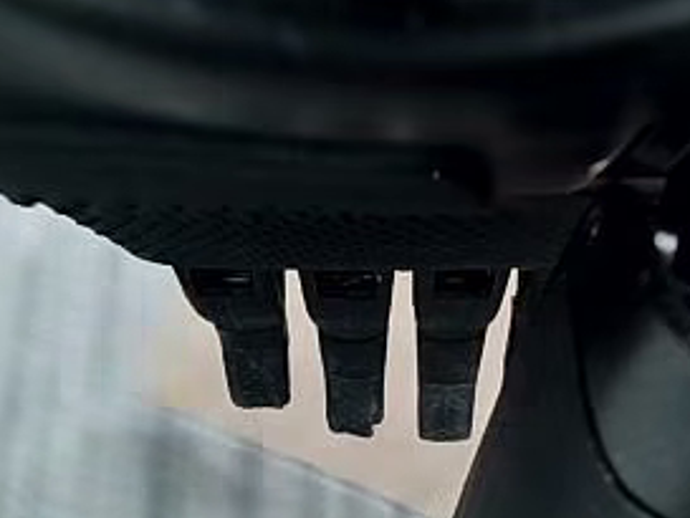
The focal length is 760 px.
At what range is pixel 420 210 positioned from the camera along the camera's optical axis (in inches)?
2.69

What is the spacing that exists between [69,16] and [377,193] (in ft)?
0.082

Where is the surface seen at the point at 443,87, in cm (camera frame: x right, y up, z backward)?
(0.7, 1.1, -5.4)

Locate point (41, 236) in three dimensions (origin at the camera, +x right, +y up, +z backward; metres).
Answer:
(-0.281, 0.016, -0.770)

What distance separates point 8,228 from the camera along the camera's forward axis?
29.93 inches

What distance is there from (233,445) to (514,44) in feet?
2.348

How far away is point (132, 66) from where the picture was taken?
56 mm

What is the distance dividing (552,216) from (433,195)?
23 mm

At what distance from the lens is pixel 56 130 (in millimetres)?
63

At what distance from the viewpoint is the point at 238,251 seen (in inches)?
3.79

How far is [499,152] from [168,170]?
1.03 inches

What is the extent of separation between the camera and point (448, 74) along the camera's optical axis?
5.3 cm

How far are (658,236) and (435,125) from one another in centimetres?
1.8

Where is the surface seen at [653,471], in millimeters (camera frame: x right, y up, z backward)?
(21, -14, -50)

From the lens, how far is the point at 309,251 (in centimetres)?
9.6

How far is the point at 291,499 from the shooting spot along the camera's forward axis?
2.371 feet

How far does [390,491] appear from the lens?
2.405 ft

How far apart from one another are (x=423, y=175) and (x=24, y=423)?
2.252 ft
